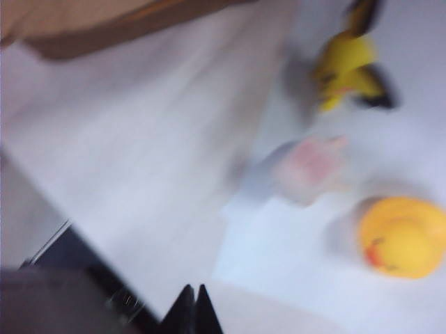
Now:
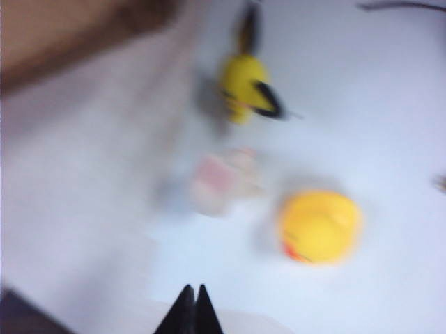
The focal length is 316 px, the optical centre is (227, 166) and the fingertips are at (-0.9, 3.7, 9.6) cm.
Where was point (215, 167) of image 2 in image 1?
[310, 153]
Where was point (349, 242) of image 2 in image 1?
[439, 259]
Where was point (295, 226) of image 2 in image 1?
[380, 232]
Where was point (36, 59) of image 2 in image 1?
[134, 14]
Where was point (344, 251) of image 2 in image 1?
[432, 268]
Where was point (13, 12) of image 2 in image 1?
out of view
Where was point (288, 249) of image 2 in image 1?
[368, 255]
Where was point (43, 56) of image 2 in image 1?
[142, 11]
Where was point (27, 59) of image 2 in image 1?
[125, 13]
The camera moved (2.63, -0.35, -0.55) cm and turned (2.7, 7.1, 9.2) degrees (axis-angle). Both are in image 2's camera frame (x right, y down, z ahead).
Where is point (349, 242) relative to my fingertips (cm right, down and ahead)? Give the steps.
In image 1: (439, 259)
Lens distortion: small
With the camera's turn undone = (439, 259) rotated by (-2.7, -7.1, -9.2) degrees = (401, 238)
Shift in x = 401 - 349 = 52 px
Pixels from centre = 401 - 227 = 174 px
Depth = (focal length · move right - pixels from centre · move ahead) / shift = (316 · 2.63 - 174 · (-0.55)) / 52 = (831.08 - (-95.7)) / 52 = 926.78 / 52 = 17.8 cm
Right of the camera = (x - centre x) · depth / focal length = (349 - 227) · 17.8 / 316 = 6.9 cm
Down from the camera = (y - centre y) · depth / focal length = (242 - 166) · 17.8 / 316 = 4.3 cm
From the fingertips = (right, down, depth) - fingertips = (6.9, 4.3, 17.8) - (-0.9, 3.7, 9.6) = (7.8, 0.6, 8.2) cm
Would the fingertips close on that exact spot? no
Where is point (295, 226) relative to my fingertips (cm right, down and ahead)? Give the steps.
In image 1: (380, 232)
Lens distortion: small
With the camera's turn undone = (380, 232) rotated by (-2.7, -7.1, -9.2) degrees = (345, 223)
Shift in x = 345 - 295 = 50 px
Pixels from centre = 345 - 227 = 118 px
Depth = (focal length · move right - pixels from centre · move ahead) / shift = (316 · 2.63 - 118 · (-0.55)) / 50 = (831.08 - (-64.9)) / 50 = 895.98 / 50 = 17.9 cm
Right of the camera = (x - centre x) · depth / focal length = (295 - 227) · 17.9 / 316 = 3.9 cm
Down from the camera = (y - centre y) · depth / focal length = (226 - 166) · 17.9 / 316 = 3.4 cm
From the fingertips = (right, down, depth) - fingertips = (3.9, 3.4, 17.9) - (-0.9, 3.7, 9.6) = (4.8, -0.3, 8.3) cm
Would the fingertips close on that exact spot? no
